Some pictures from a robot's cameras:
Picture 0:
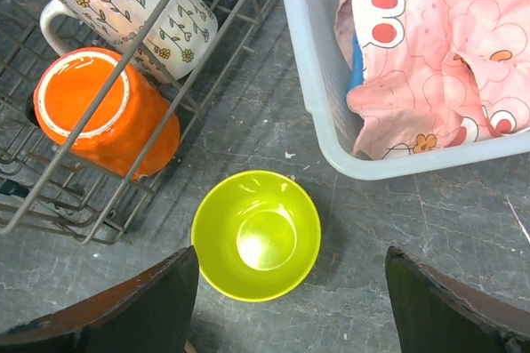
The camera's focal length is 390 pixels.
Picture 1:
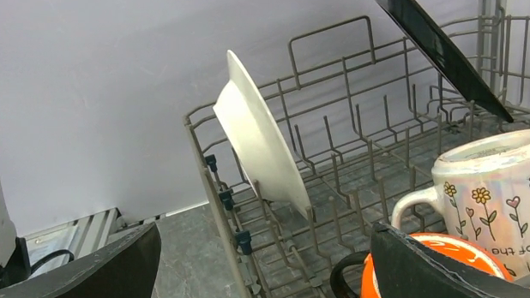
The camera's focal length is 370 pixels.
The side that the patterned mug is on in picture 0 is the left.
